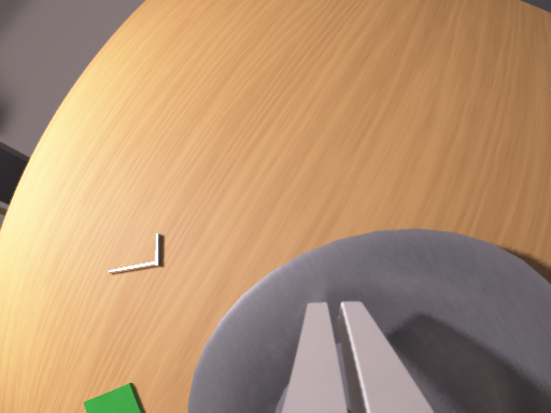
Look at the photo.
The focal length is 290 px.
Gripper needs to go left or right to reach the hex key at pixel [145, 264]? left
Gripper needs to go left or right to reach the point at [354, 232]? right
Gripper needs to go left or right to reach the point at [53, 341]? left
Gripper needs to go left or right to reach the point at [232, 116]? left
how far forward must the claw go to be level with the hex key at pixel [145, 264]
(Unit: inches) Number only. 2.3
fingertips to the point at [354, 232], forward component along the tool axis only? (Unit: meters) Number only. 0.037
